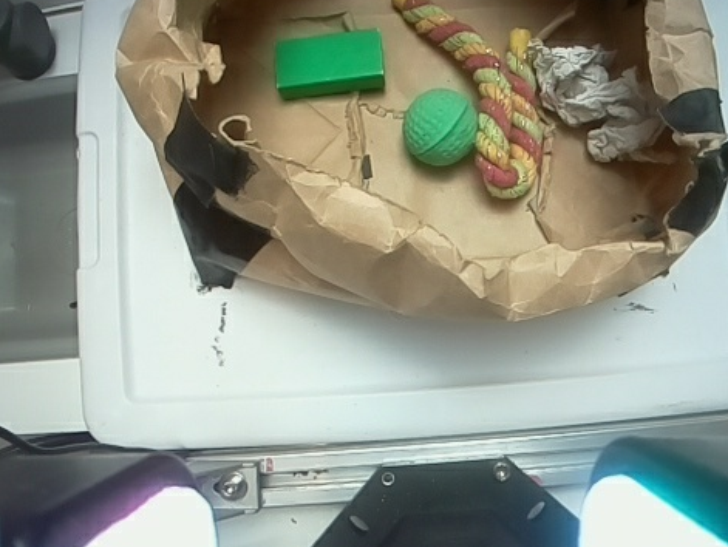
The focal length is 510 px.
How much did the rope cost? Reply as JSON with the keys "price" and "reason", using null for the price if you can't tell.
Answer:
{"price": null, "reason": "The photo doesn't show what the rope cost."}
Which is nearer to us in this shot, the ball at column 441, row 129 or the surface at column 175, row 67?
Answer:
The surface at column 175, row 67
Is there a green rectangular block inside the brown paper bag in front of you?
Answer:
Yes, there is.
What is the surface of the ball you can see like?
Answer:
It is covered in small bumps or dimples, with a groove running across it.
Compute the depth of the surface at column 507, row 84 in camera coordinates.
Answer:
About 27.6 cm
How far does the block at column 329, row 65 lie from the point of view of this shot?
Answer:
About 29.6 cm
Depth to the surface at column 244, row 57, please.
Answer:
About 31.3 cm
